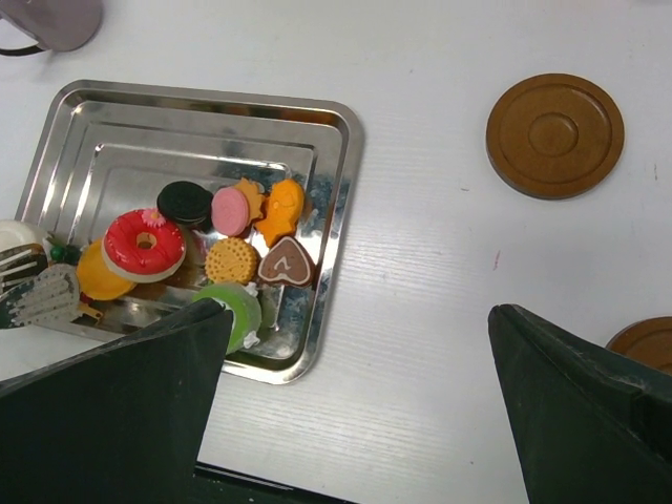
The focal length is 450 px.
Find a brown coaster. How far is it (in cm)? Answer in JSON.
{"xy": [555, 128], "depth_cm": 37.8}
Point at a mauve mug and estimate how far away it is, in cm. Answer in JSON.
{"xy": [61, 21], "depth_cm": 46.8}
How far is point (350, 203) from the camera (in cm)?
40.9
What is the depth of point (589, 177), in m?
0.36
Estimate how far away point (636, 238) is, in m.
0.36
